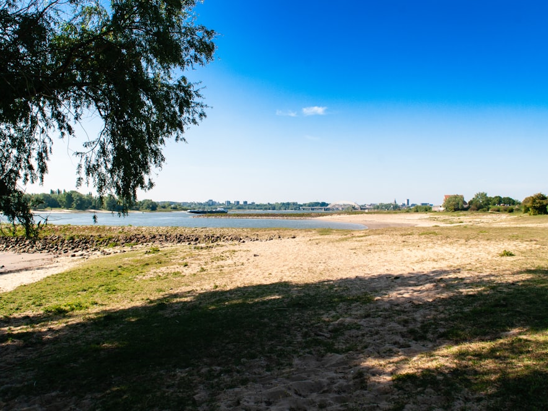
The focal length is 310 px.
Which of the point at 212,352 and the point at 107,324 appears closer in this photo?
the point at 212,352

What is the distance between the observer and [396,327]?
21.3 ft

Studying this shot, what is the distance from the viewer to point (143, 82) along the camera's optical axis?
25.5ft

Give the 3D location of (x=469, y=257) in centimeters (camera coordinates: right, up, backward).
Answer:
(852, -229, -1351)

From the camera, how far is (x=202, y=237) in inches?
1490

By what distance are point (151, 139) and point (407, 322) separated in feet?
24.9

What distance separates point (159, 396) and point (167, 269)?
12391 millimetres

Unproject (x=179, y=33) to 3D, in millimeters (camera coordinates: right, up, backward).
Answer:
(-2472, 4536, -8328)

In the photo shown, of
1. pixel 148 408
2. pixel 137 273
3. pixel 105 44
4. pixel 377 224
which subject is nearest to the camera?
pixel 148 408

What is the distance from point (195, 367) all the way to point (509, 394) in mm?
4584

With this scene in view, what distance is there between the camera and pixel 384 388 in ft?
13.9

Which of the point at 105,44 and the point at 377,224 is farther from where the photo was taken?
the point at 377,224

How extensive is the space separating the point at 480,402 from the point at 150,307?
28.5 feet

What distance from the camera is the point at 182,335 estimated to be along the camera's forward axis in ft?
23.1

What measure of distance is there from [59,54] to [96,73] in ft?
2.48

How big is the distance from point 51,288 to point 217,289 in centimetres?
806

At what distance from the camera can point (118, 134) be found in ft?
26.0

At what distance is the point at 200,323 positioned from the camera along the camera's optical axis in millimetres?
7781

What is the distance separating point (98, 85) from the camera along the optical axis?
25.1ft

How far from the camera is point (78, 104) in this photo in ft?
26.8

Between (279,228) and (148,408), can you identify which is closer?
(148,408)

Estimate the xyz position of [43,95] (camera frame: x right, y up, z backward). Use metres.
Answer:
(-4.81, 2.31, -6.68)

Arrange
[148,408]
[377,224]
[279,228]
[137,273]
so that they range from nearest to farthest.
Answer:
1. [148,408]
2. [137,273]
3. [279,228]
4. [377,224]
